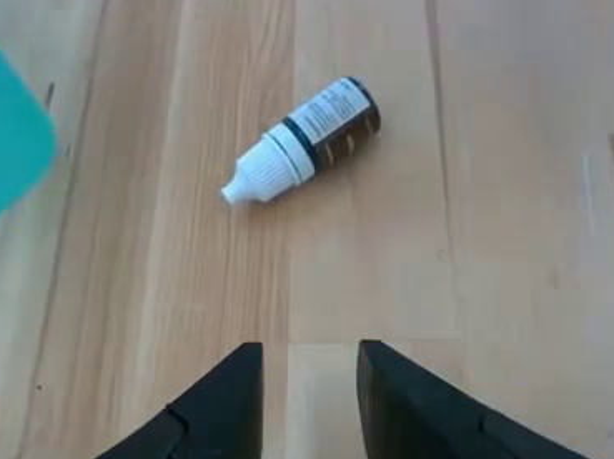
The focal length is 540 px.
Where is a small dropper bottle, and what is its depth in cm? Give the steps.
Position in the image: (330, 127)
Endpoints: (229, 200), (371, 97)
Span in pixels = sqrt((371 - 229)^2 + (200 - 97)^2) = 175 px
True span: about 4.8 cm
Distance from the camera = focal length * true span / span in pixels = 540 * 4.8 / 175 = 14.8 cm
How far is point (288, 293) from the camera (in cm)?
15.0
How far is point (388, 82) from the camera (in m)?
0.168
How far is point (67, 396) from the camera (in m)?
0.154
